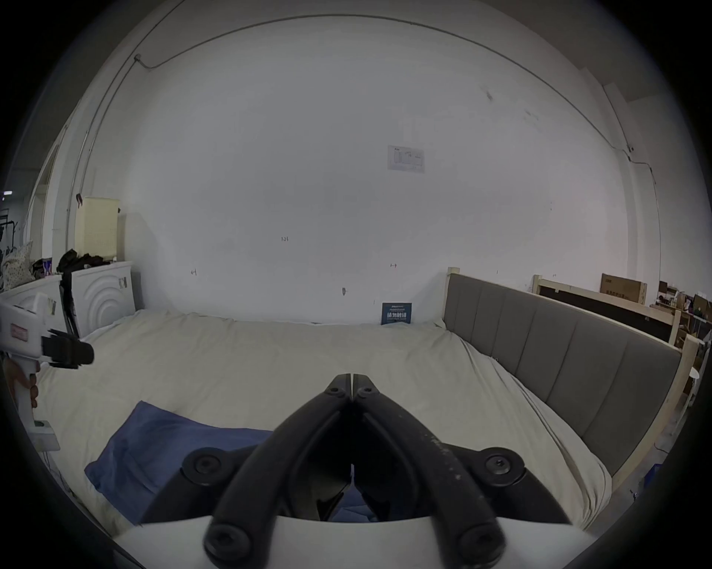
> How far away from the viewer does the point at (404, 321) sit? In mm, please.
approximately 1221 mm
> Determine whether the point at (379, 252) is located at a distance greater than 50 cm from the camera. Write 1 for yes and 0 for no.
1
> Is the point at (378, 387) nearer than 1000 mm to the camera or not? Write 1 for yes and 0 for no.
1
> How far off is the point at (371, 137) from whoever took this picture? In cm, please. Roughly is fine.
approximately 103 cm
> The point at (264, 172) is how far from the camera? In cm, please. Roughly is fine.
approximately 103 cm
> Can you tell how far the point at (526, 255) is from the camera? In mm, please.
approximately 1208 mm
